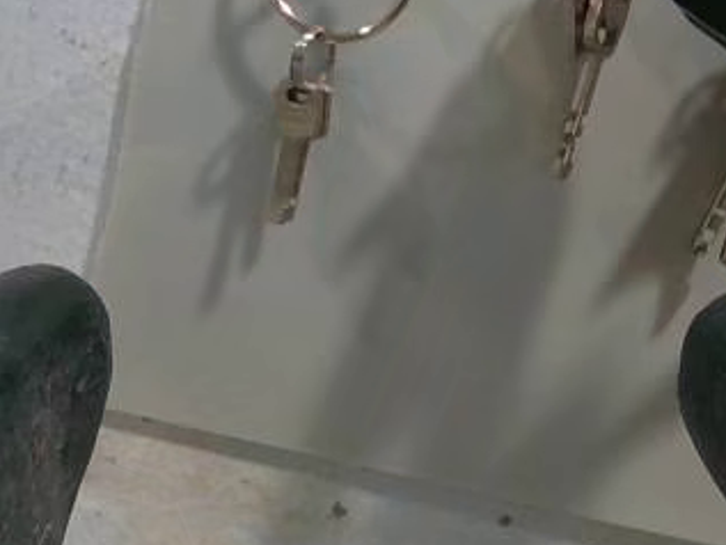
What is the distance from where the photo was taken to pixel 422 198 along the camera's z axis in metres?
0.269

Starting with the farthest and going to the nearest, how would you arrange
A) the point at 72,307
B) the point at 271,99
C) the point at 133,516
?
the point at 133,516, the point at 271,99, the point at 72,307

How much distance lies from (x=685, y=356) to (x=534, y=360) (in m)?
0.185

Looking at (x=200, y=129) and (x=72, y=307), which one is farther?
(x=200, y=129)

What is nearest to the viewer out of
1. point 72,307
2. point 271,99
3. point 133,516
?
point 72,307

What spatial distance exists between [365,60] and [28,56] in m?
0.094

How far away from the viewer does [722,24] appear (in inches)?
7.70

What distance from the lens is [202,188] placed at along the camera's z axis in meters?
0.267

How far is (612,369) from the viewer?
0.289m

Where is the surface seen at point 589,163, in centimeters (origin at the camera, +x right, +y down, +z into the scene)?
(6.4, -3.1, 26.7)

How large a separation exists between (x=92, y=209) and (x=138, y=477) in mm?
88

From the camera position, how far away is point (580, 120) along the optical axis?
263 mm

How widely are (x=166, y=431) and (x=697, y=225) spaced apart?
0.172 m

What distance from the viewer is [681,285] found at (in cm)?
28.0

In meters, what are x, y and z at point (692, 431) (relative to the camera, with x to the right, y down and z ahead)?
(0.036, 0.017, 0.105)

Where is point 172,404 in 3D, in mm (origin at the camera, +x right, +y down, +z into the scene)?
(-59, 40, 288)

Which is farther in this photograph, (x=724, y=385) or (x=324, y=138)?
(x=324, y=138)

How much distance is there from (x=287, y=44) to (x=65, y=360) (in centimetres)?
18.4

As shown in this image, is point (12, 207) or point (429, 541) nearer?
point (12, 207)

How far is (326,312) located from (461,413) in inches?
2.11

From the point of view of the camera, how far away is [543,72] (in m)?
0.259

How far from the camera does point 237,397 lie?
0.288 metres

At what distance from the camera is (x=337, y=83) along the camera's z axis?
0.848 feet
